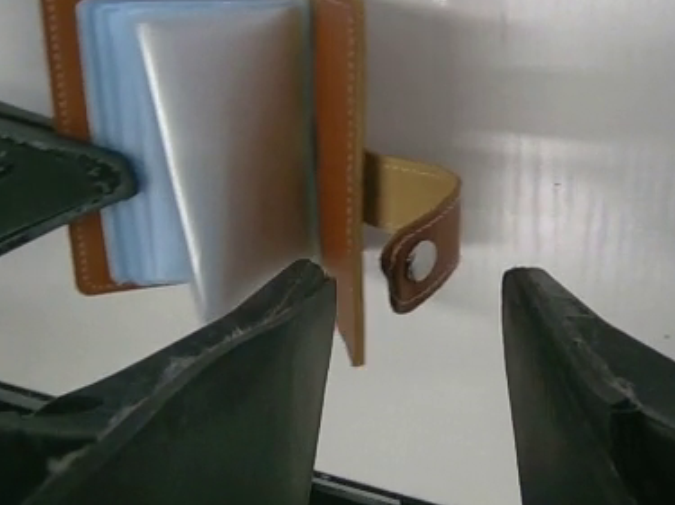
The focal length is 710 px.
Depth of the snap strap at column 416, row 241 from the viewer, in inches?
7.8 inches
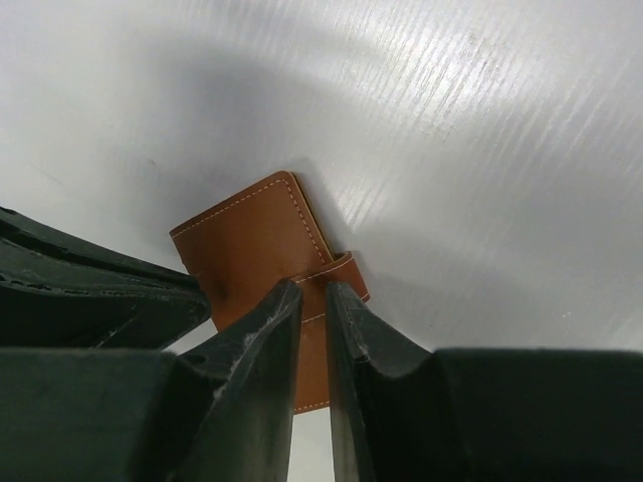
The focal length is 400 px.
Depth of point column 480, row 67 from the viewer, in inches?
5.7 inches
